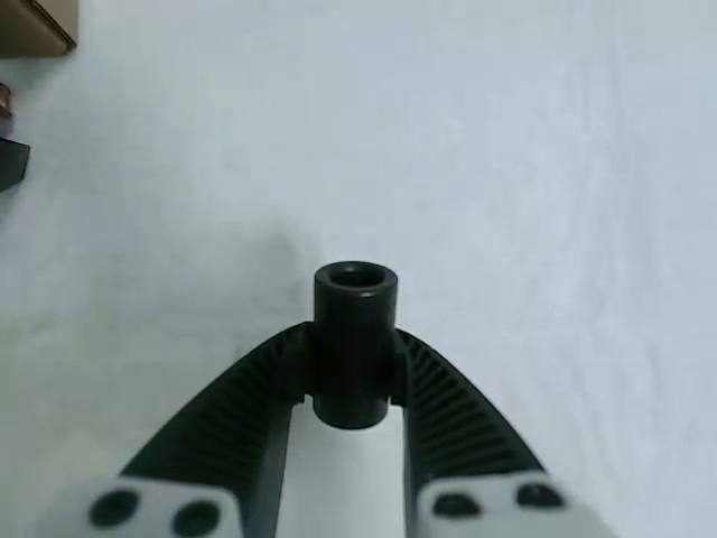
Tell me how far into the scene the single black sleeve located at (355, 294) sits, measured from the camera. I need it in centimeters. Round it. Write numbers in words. eleven centimetres
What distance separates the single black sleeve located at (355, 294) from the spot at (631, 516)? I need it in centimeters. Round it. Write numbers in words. ten centimetres
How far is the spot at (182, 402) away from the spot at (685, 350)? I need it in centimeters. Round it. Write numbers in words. fifteen centimetres
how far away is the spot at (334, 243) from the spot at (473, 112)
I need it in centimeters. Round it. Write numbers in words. six centimetres
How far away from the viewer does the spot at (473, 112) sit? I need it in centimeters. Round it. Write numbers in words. sixteen centimetres
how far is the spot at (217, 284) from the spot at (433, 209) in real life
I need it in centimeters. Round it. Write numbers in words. seven centimetres
